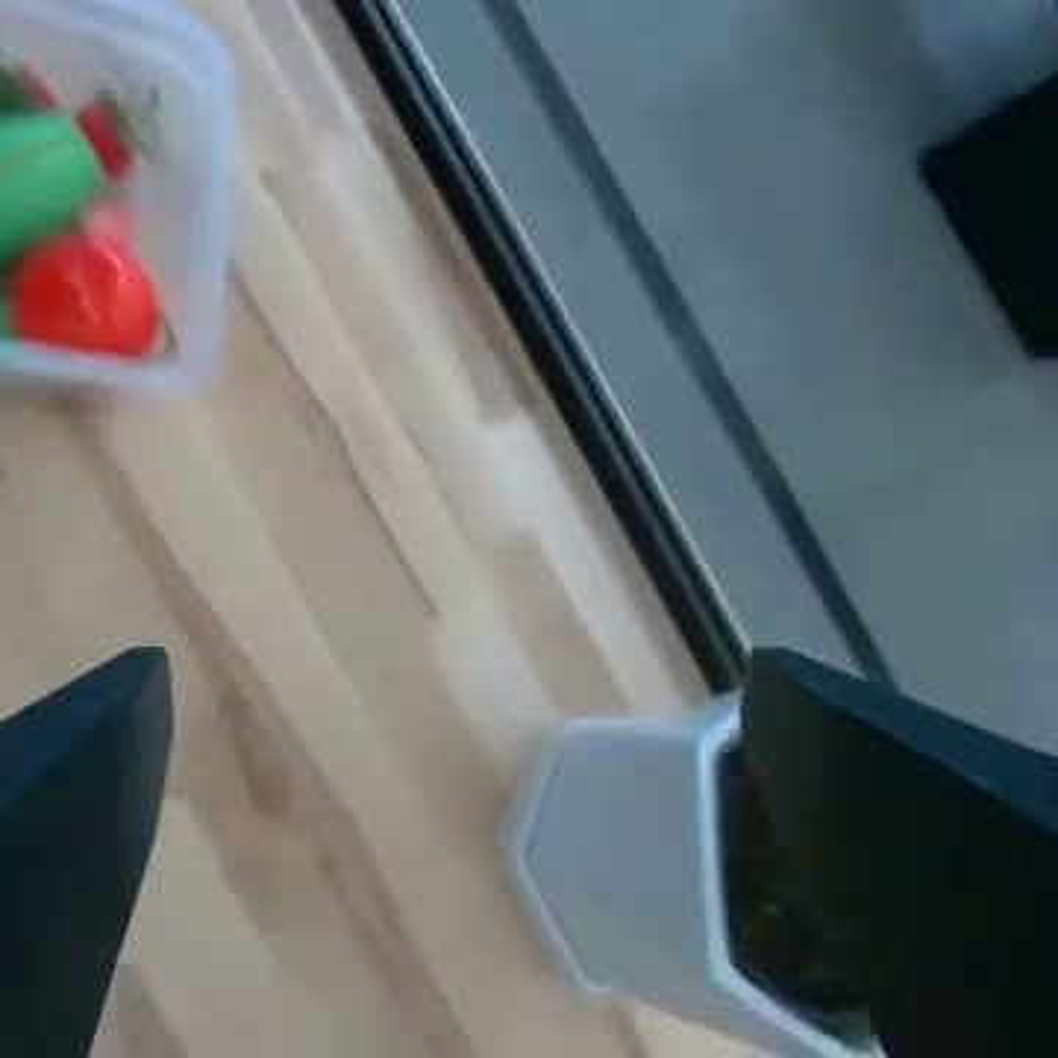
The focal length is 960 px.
The estimated width of the red toy tomato at [83, 298] is 2.0 in.
